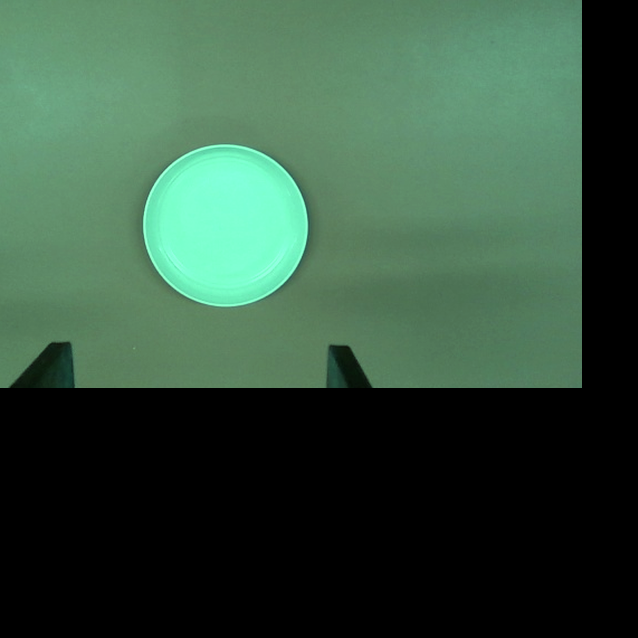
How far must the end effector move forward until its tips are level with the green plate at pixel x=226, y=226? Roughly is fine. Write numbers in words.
thirty-eight centimetres
